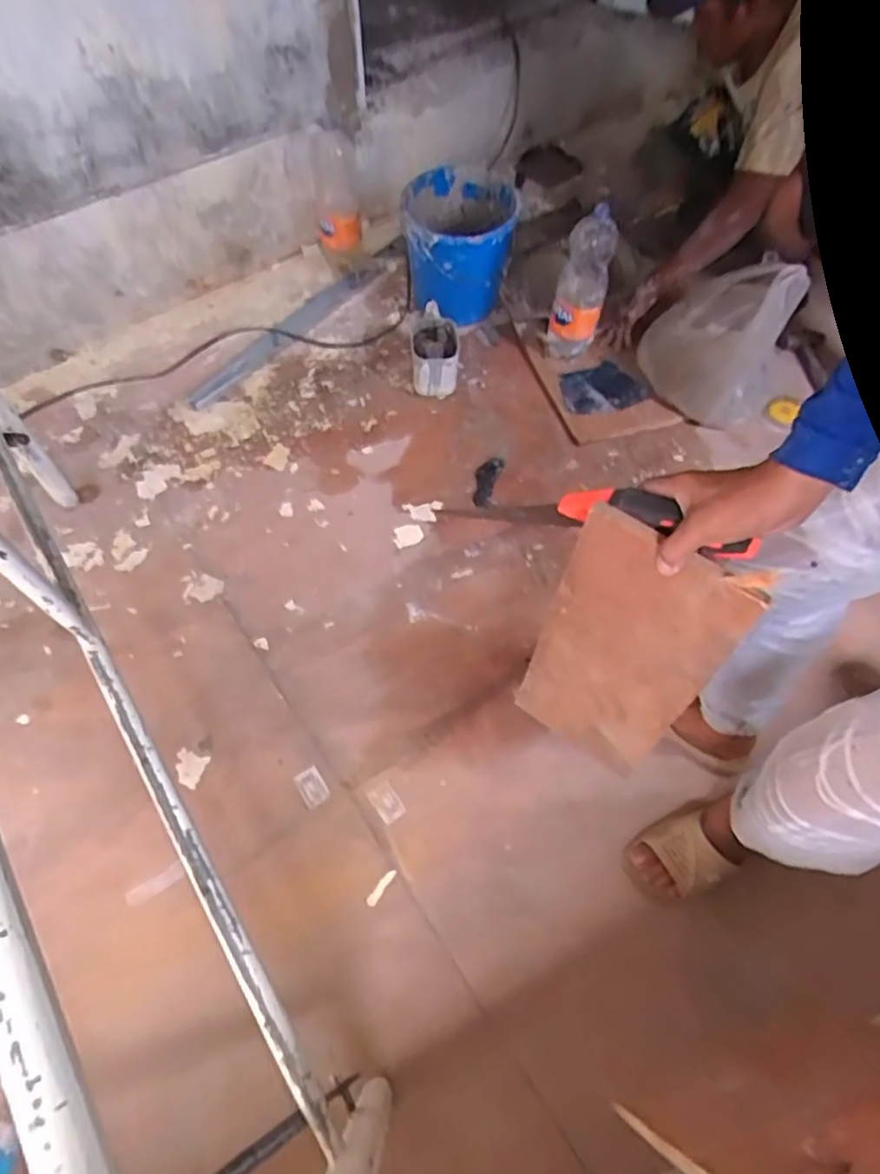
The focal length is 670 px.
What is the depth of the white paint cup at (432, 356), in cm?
153.7
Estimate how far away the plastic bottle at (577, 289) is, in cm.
146.3
